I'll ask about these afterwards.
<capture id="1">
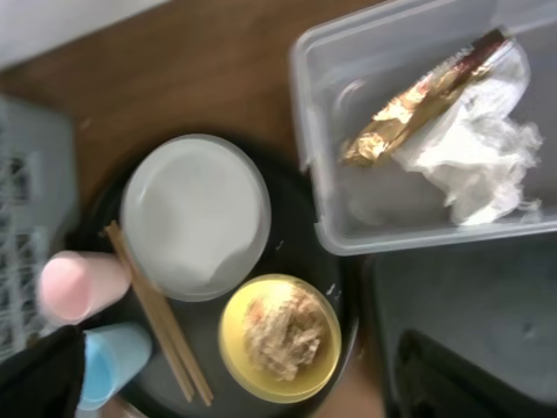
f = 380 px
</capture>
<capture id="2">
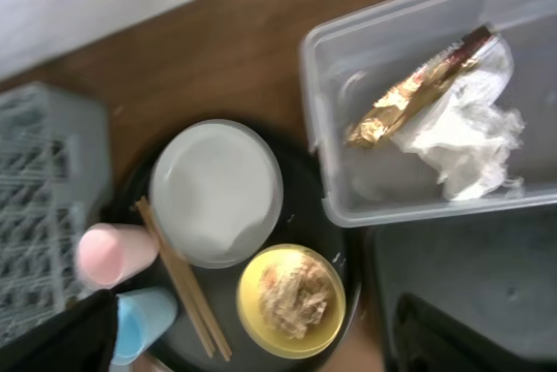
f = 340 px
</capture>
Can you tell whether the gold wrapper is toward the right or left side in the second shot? right
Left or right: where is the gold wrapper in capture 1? right
